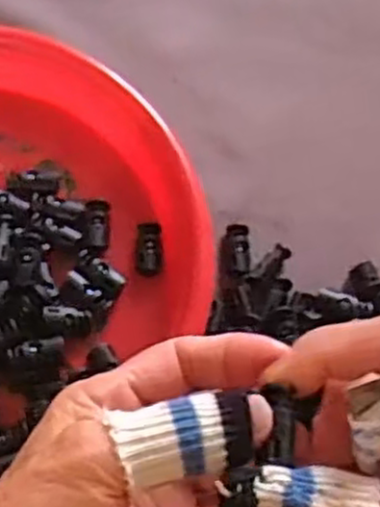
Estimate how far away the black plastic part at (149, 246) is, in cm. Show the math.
Opposite edges: (149, 222), (149, 278)
True size: about 3.0 cm
Size in the image = 278 - 222 = 56 px
Focal length: about 740 px
Depth = focal length * true size / size in the image = 740 * 3.0 / 56 = 39.6 cm
